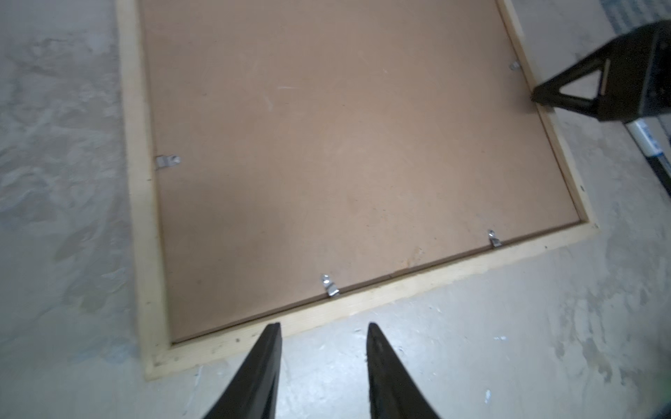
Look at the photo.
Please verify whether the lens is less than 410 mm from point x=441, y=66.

yes

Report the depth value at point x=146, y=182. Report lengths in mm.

about 180 mm

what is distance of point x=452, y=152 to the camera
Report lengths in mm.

about 261 mm

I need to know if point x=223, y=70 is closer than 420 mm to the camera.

yes

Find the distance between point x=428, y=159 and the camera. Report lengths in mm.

about 251 mm

